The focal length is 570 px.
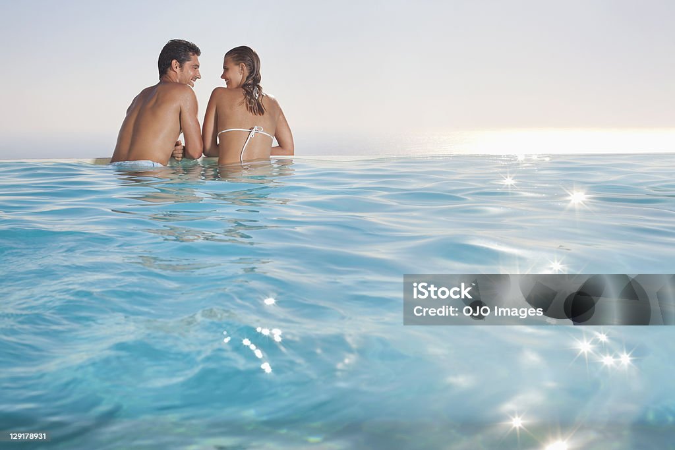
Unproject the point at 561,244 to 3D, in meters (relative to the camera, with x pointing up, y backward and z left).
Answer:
(-0.08, -2.47, -0.97)

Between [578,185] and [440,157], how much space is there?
7.53 feet

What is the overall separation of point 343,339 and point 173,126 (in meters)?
3.57

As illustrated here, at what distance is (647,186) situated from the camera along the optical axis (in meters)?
4.12

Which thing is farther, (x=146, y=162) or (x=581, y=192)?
(x=146, y=162)

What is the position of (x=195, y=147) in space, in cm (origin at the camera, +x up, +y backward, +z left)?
(65, -480, 119)

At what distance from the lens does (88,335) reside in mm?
1563

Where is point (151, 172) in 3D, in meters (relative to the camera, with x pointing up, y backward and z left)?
(0.41, -4.50, 1.46)

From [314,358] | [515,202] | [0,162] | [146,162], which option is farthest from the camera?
[0,162]

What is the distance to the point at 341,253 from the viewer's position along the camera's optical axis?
237cm

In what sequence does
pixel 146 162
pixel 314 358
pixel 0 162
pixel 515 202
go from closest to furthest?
pixel 314 358, pixel 515 202, pixel 146 162, pixel 0 162

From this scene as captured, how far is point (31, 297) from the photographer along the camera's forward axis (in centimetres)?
183

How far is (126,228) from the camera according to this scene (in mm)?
2695

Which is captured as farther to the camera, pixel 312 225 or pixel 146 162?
pixel 146 162

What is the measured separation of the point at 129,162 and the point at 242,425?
4022mm

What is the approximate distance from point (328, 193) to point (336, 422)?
9.04 ft

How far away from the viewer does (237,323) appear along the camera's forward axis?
1617mm

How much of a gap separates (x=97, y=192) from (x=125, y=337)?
2619mm

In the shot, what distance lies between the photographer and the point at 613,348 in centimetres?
154

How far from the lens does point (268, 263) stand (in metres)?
2.17

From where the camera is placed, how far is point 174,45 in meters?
4.77

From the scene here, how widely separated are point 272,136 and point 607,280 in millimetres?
3615
